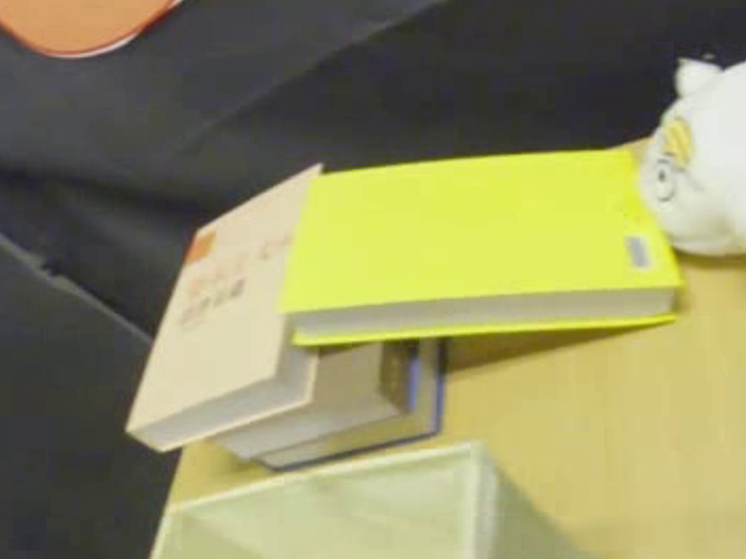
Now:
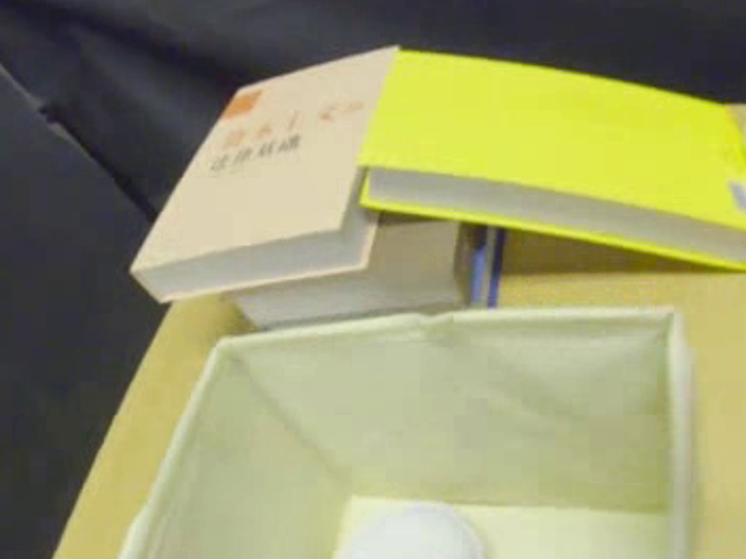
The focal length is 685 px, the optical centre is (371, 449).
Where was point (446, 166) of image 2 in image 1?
[356, 298]
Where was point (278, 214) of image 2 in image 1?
[230, 367]
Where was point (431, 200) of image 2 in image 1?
[353, 328]
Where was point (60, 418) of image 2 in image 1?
[130, 540]
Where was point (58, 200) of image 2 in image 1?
[80, 349]
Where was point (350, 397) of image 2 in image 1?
[285, 532]
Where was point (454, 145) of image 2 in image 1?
[358, 271]
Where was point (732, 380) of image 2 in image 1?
[664, 441]
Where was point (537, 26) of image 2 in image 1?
[447, 106]
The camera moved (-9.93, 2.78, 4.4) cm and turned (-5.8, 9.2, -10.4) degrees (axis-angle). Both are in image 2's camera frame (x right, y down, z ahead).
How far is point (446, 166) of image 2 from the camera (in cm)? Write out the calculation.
Match in image 1: (356, 298)
Lens distortion: too large to triangulate
Depth by eye ~ 36.5 cm
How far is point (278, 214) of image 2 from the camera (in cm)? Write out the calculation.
Match in image 1: (230, 367)
Lens distortion: too large to triangulate
Depth by eye ~ 39.6 cm
